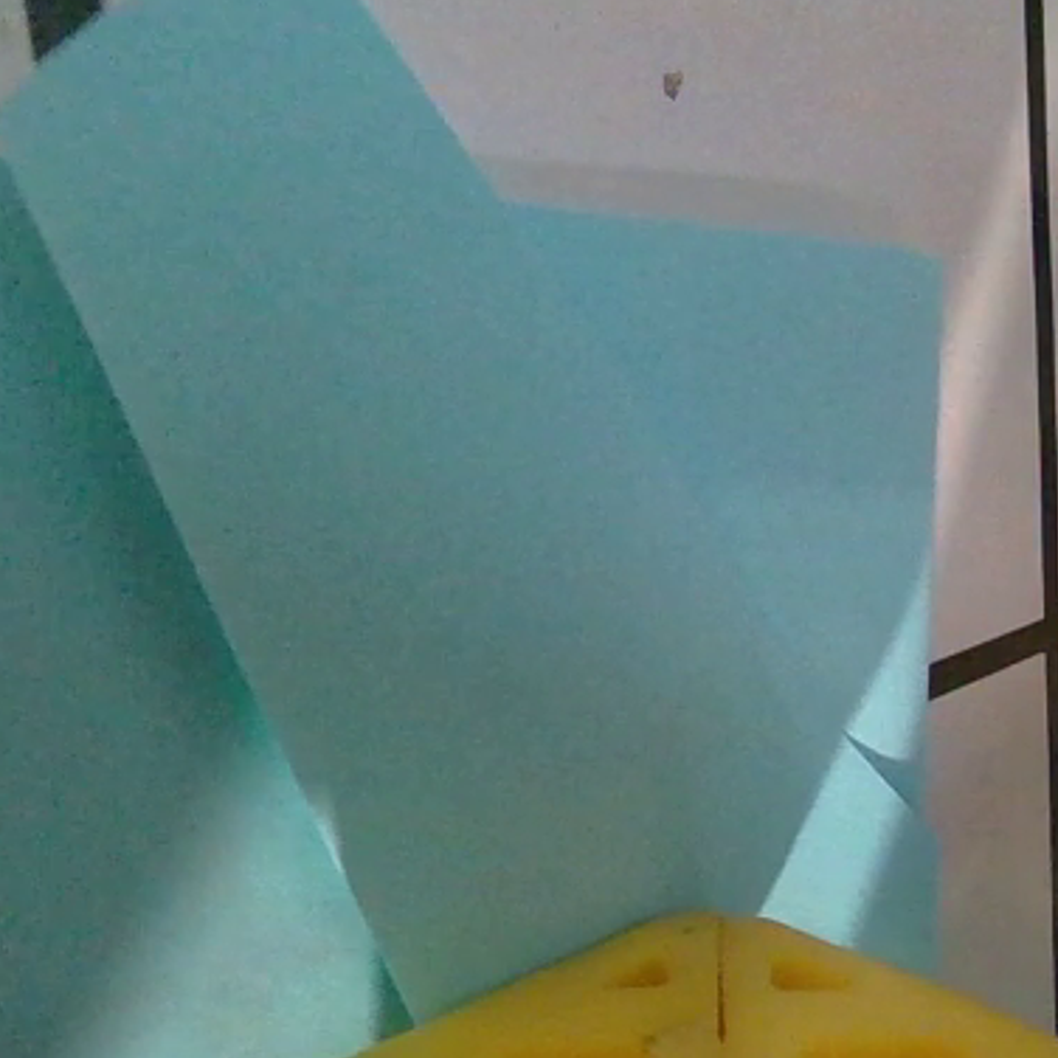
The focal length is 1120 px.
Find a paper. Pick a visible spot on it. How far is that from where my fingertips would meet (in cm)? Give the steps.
Where the fingertips would meet: at (706, 974), depth ≈ 9.4 cm
Paper: at (547, 499), depth ≈ 8.0 cm
Forward = object depth − fingertip depth = 8.0 − 9.4 = -1.4 cm
Right of the fingertips ≈ -1.2 cm
Down from the fingertips ≈ -3.9 cm
Total distance = √(forward² + right² + down²) = √((-1.4)² + (-1.2)² + (-3.9)²) = 4.3 cm
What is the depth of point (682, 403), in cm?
9.1
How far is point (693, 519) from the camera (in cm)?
9.0
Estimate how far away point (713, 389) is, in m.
0.094
